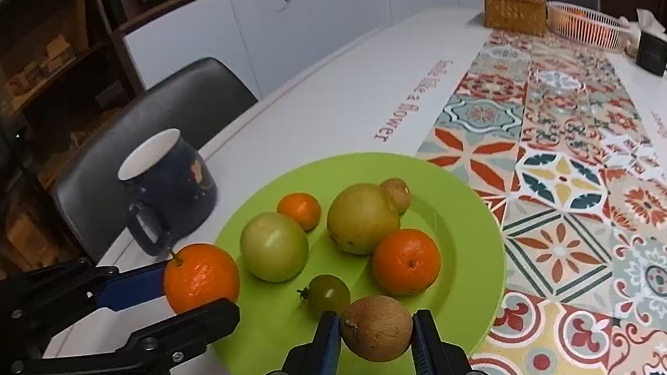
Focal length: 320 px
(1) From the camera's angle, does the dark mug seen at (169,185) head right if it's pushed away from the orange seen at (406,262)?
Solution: no
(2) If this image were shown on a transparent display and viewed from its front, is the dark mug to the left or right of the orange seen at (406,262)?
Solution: left
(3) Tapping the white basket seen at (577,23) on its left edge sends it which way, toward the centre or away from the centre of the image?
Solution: away from the centre
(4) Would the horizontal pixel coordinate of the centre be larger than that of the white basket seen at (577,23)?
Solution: no
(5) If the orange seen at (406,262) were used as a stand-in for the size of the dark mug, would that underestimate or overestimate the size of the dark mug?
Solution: underestimate
